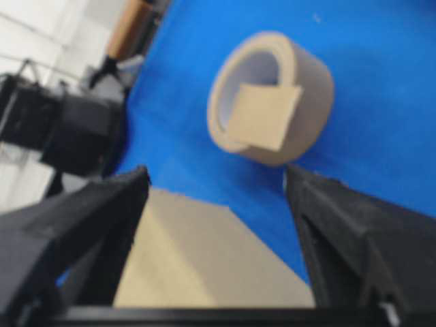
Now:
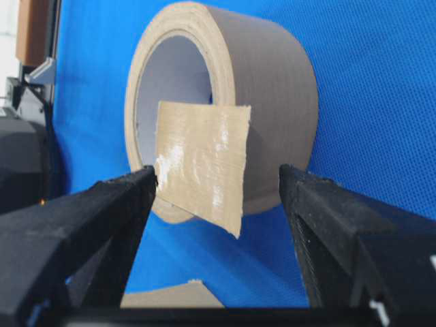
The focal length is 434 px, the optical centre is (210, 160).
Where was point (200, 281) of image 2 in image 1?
[227, 207]
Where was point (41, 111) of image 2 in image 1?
[119, 92]
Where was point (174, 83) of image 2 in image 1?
[250, 79]
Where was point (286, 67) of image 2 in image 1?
[321, 79]
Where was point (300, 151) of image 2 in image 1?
[317, 127]
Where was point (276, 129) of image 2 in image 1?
[308, 107]
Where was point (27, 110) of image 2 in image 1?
[104, 90]
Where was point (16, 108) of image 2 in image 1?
[90, 88]
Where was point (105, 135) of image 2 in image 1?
[174, 115]
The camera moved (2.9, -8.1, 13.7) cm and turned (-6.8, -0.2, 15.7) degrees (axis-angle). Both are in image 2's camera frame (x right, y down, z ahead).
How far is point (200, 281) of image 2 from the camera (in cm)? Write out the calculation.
Same point in image 1: (227, 207)
Lens distortion: small
Without the rotation = (227, 207) rotated by (6.8, 0.2, -15.7) degrees = (233, 149)
Disparity in y = 149 - 281 = -132 px
Pixels from centre = 149 - 160 = -11 px
Depth = (focal length · move down - pixels from centre · move ahead) / disparity = (434 · (-8.1) - (-11) · 13.7) / (-132) = (-3515.4 - (-150.7)) / (-132) = -3364.7 / (-132) = 25.5 cm
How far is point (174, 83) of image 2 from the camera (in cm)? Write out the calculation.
Same point in image 1: (250, 79)
Lens distortion: small
Without the rotation = (250, 79) rotated by (6.8, 0.2, -15.7) degrees = (221, 16)
Disparity in y = 16 - 83 = -67 px
Pixels from centre = 16 - 160 = -144 px
Depth = (focal length · move down - pixels from centre · move ahead) / disparity = (434 · (-8.1) - (-144) · 13.7) / (-67) = (-3515.4 - (-1972.8)) / (-67) = -1542.6 / (-67) = 23.0 cm
